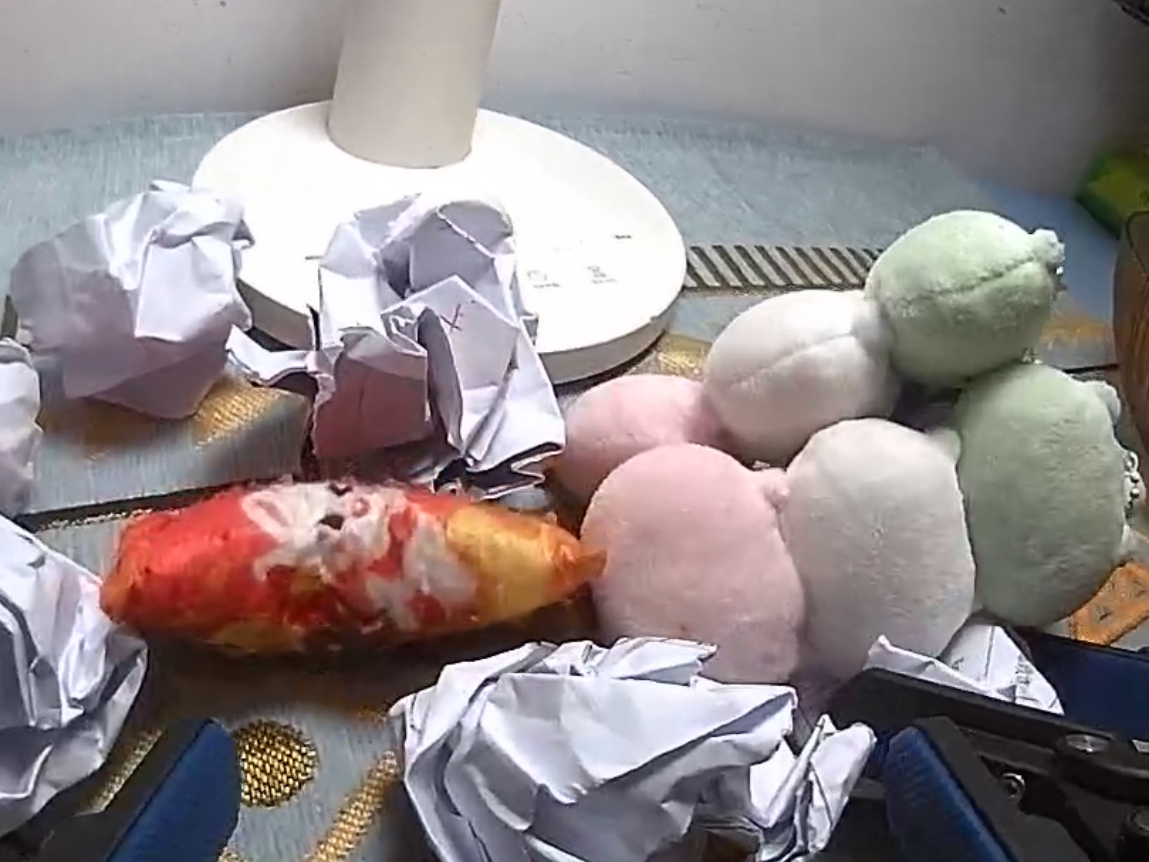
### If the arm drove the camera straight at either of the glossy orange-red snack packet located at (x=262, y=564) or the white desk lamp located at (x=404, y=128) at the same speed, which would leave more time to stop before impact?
the white desk lamp

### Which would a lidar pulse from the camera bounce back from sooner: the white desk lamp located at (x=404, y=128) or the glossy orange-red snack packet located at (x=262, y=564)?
the glossy orange-red snack packet

